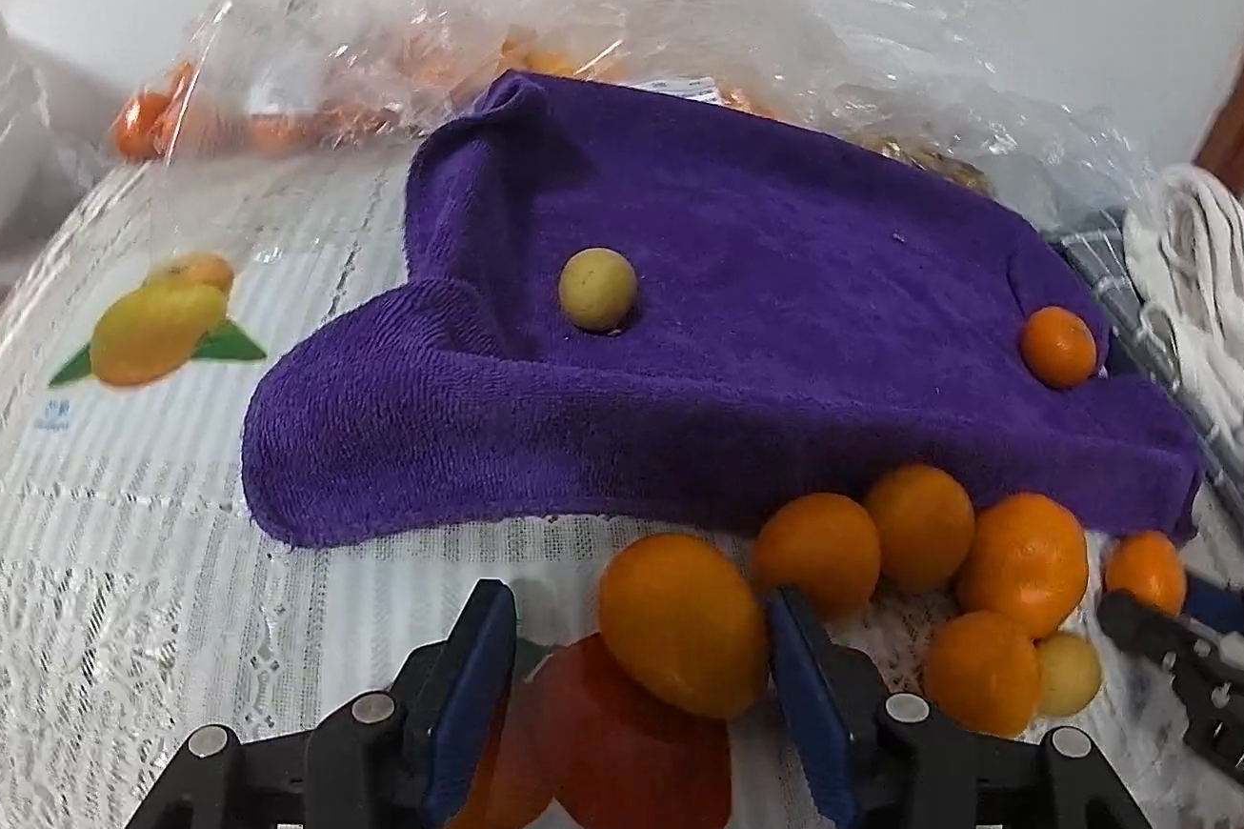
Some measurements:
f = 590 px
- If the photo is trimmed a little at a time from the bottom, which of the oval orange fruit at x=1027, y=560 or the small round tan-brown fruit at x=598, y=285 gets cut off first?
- The oval orange fruit.
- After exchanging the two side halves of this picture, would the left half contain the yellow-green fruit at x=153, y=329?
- No.
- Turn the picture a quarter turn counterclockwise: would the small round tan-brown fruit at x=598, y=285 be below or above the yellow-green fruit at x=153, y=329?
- Above.
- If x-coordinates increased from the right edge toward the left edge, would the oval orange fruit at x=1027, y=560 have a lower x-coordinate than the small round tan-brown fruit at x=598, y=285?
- Yes.
